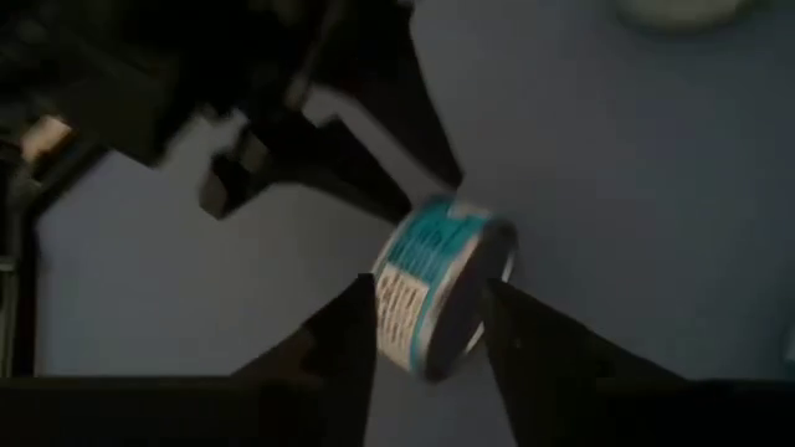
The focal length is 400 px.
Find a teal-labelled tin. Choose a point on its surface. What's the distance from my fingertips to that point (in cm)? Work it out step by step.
Where the fingertips would meet: at (437, 297), depth ≈ 11.0 cm
Teal-labelled tin: at (442, 298), depth ≈ 14.8 cm
Ahead = object depth − fingertip depth = 14.8 − 11.0 = 3.8 cm
Right of the fingertips ≈ 0.6 cm
Down from the fingertips ≈ 0.7 cm
Distance = √(ahead² + right² + down²) = √(3.8² + 0.6² + 0.7²) = 3.9 cm
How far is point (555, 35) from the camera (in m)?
0.267
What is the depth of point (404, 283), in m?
0.154
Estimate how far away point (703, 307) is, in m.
0.184
